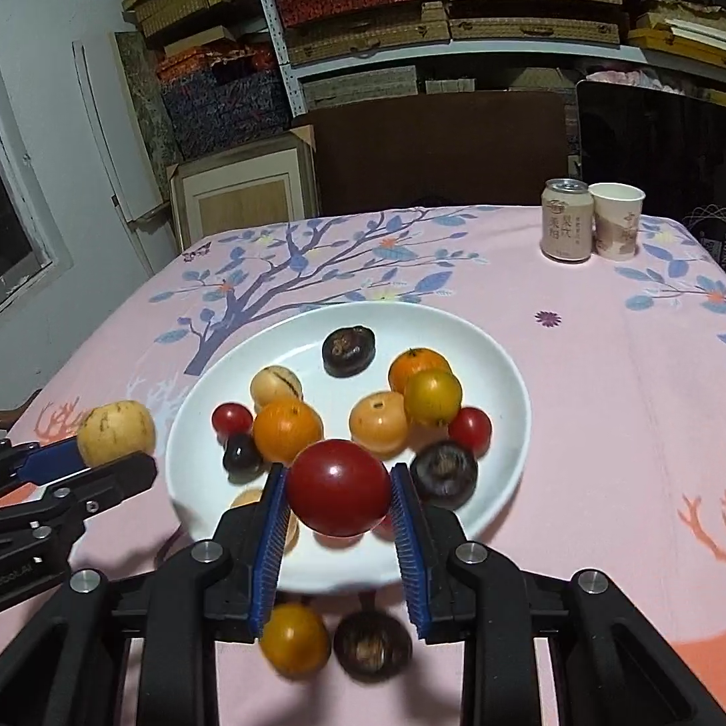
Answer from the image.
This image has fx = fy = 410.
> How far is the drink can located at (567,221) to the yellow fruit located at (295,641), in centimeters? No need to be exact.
47 cm
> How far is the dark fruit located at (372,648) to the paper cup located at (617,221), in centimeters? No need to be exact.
48 cm
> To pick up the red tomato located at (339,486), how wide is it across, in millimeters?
28 mm
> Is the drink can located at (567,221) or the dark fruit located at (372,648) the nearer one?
the dark fruit
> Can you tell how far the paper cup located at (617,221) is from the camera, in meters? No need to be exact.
0.38 m
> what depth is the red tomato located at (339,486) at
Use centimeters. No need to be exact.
11 cm
